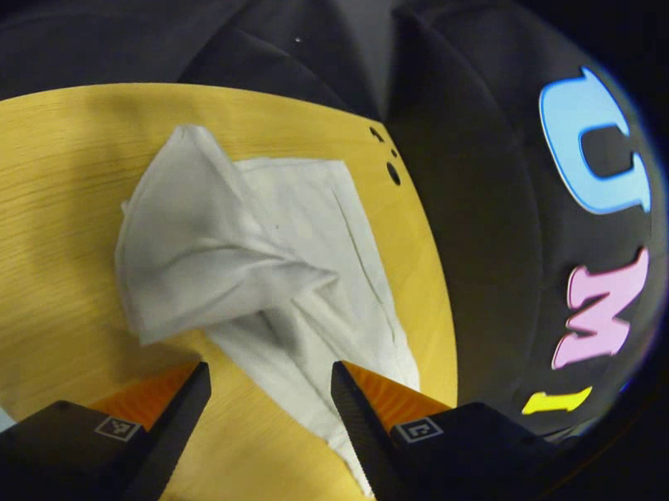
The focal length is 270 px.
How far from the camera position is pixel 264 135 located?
21.2cm

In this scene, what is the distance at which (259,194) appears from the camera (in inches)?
7.43

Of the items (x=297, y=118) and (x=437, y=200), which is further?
(x=437, y=200)

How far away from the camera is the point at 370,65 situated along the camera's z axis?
0.501m

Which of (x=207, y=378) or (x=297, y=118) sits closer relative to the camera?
(x=207, y=378)

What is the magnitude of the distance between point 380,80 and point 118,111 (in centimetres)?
64.1

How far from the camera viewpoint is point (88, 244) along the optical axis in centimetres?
8.4

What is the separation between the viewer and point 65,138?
0.240 feet

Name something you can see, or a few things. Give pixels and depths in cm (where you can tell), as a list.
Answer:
- white trousers [272, 277]: 16.8 cm
- yellow table [14, 219]

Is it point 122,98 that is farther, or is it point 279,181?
point 279,181

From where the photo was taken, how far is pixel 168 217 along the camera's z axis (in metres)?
0.122

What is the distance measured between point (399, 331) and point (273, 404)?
226 mm

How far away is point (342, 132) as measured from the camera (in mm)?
361

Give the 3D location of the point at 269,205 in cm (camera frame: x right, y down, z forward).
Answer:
(-4.9, -3.9, 19.3)

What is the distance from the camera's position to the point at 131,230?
10.4cm

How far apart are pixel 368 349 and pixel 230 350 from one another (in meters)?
0.163

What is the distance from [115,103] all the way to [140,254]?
118 mm

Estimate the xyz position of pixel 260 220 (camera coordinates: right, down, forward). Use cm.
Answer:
(-5.1, -2.4, 17.7)
